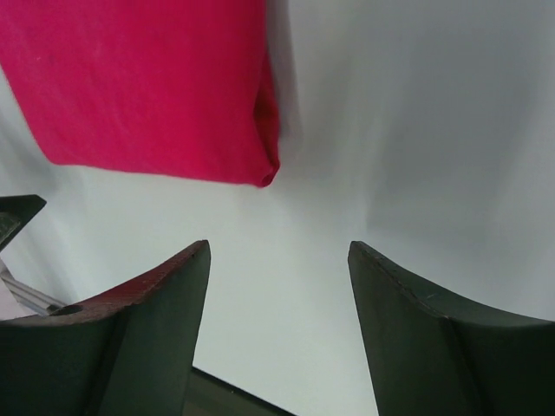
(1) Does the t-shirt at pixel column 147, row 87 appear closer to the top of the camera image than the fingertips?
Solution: yes
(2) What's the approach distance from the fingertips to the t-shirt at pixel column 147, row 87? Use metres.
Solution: about 0.070 m
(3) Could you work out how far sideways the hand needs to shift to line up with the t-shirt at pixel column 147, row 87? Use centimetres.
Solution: 6.5 cm left
